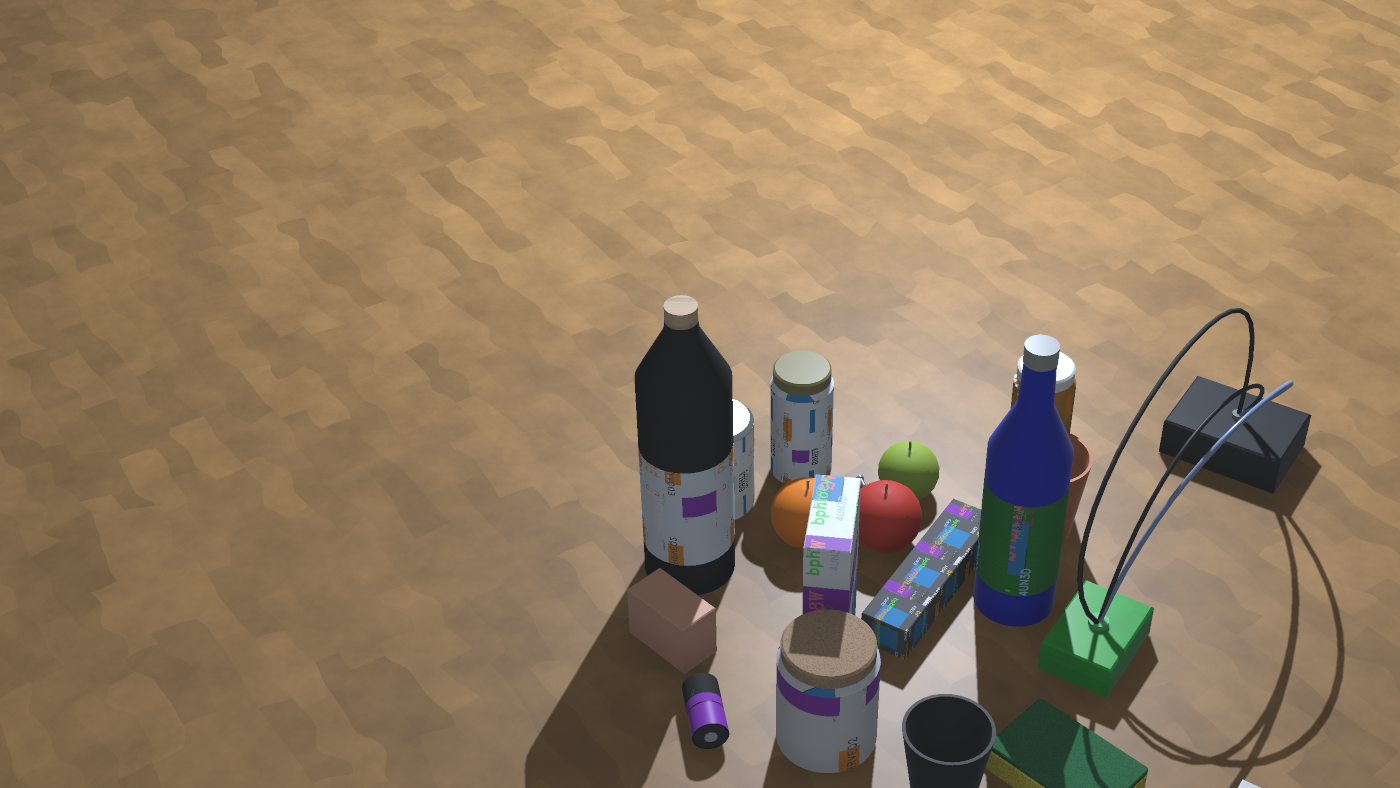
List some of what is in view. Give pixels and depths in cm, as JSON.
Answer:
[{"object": "bottle", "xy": [686, 453], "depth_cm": 168.8}, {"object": "box", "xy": [925, 580], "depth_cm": 175.6}]

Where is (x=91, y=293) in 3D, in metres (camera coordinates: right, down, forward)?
(-0.716, -0.118, 2.214)

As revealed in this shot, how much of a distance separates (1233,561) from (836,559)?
461 millimetres

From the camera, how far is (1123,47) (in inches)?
103.27

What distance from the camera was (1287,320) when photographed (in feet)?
6.955

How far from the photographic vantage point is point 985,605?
1761mm

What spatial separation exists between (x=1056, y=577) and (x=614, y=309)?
0.656 metres

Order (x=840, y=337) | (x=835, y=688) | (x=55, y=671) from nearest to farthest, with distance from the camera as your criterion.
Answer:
(x=835, y=688)
(x=55, y=671)
(x=840, y=337)

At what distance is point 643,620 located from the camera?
1.731m

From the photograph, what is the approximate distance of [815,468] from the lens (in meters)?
1.898

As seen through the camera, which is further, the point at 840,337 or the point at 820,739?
the point at 840,337

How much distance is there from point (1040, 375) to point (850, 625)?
26.7cm

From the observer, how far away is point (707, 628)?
1.711 metres

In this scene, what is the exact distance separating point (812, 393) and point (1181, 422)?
38.9 cm

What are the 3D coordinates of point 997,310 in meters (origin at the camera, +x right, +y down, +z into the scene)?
(0.339, -0.095, 2.147)

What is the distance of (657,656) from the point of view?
68.44 inches

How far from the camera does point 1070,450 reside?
165.7 cm
